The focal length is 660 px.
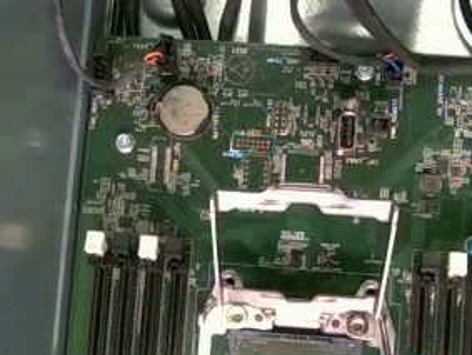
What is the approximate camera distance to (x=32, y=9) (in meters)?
0.221

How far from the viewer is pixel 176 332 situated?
26.2cm

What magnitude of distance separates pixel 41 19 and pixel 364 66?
123mm

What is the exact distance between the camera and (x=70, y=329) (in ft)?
0.879

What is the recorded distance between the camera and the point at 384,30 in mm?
218

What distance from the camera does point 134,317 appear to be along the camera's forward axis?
26.5cm

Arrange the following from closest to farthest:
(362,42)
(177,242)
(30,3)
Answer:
(30,3)
(177,242)
(362,42)

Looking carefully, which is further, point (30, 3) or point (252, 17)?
point (252, 17)

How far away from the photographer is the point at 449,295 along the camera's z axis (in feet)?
0.815

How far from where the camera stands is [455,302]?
249 mm

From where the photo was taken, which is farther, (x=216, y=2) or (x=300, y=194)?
(x=216, y=2)

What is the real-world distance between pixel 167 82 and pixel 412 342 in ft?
0.463

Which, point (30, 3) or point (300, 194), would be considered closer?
point (30, 3)

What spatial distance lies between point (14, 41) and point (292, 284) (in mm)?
135

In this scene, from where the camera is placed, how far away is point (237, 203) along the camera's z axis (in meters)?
0.260

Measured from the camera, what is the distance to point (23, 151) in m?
0.224

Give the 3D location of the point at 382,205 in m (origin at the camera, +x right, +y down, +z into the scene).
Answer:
(0.058, 0.011, 0.257)

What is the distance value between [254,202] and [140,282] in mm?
55

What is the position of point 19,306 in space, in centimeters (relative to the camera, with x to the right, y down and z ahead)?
(-7.3, 4.3, 22.9)

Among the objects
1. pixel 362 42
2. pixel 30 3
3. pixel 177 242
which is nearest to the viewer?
pixel 30 3

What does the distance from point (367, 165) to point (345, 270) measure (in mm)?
42

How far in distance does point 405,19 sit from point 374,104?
44mm

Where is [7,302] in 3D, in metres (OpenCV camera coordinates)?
(-0.074, 0.040, 0.220)
